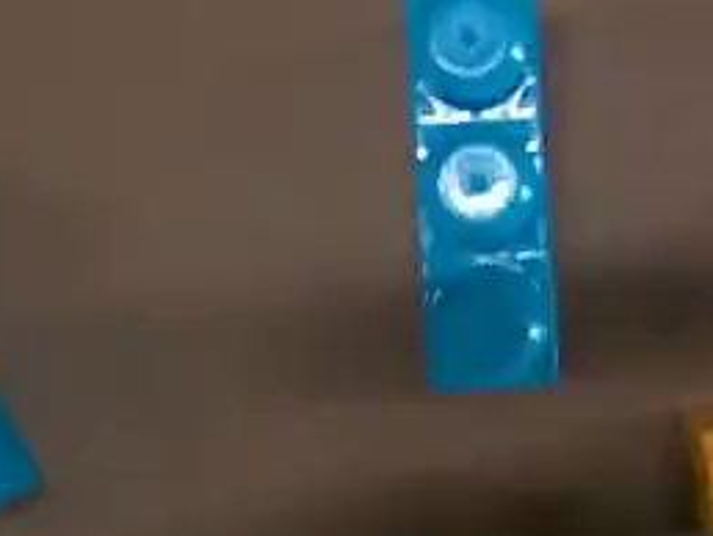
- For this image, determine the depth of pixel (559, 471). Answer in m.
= 0.286
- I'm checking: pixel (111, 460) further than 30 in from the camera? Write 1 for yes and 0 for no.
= 0
